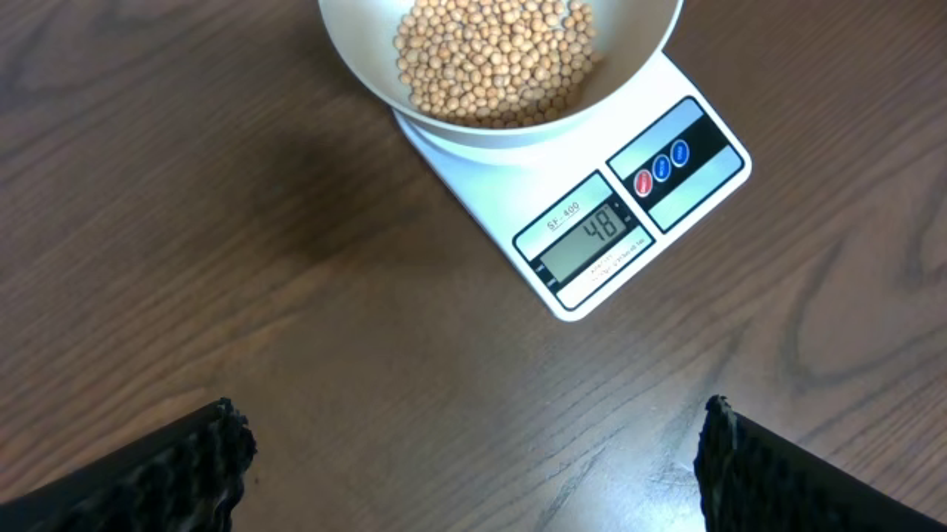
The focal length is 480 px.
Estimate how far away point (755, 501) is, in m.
0.08
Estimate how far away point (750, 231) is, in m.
0.30
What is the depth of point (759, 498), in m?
0.08
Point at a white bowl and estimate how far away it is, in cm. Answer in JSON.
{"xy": [642, 22], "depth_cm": 23.6}
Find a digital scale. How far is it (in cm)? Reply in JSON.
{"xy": [583, 200], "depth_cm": 28.6}
